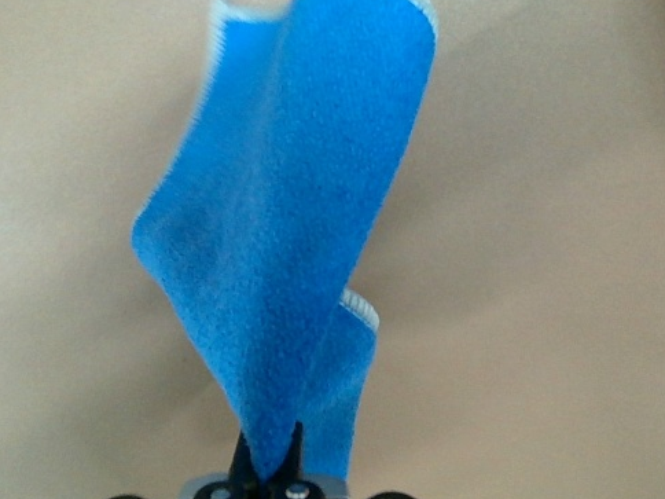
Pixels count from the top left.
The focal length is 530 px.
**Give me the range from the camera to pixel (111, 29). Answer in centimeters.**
approx. 24.0 centimeters

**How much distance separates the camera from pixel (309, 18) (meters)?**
approx. 0.135 meters

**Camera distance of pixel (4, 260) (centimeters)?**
approx. 27.8 centimeters

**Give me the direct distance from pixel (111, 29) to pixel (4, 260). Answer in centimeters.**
approx. 13.7 centimeters

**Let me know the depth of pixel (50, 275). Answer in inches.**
approx. 11.1 inches

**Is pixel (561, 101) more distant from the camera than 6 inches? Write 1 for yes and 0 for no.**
1

